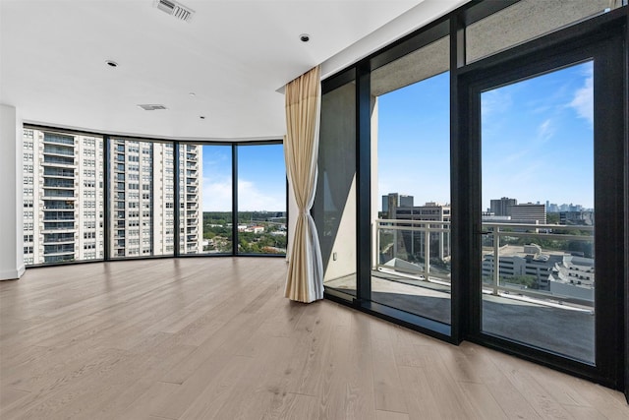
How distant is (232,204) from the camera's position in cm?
620

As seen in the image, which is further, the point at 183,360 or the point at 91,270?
the point at 91,270

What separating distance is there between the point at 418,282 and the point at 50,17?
4.77 metres

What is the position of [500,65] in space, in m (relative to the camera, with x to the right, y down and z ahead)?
(1.36, -1.05, 1.98)

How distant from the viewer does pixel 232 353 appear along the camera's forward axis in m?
1.97

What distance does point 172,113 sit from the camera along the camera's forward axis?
4430 mm

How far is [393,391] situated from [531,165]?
181 cm

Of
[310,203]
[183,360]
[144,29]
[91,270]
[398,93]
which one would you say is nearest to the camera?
[183,360]

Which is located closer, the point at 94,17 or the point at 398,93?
the point at 94,17

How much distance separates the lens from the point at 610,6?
1.81 metres

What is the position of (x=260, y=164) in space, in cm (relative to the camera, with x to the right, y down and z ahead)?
(-123, -104, 623)

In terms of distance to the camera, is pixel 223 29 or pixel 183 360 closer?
pixel 183 360

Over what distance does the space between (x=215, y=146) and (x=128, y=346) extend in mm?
4975

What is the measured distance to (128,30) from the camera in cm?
234

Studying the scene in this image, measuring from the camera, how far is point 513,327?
2061 millimetres

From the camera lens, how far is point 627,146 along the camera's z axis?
1461mm

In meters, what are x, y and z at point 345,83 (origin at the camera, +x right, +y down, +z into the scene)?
(0.36, -1.48, 3.16)

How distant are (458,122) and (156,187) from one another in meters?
5.90

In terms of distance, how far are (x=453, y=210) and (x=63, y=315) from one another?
3.78 metres

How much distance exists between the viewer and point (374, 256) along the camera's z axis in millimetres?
4699

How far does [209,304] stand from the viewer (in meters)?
3.02

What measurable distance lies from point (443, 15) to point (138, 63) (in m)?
2.98

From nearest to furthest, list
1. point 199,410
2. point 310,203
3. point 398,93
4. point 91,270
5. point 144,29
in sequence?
point 199,410, point 144,29, point 310,203, point 398,93, point 91,270
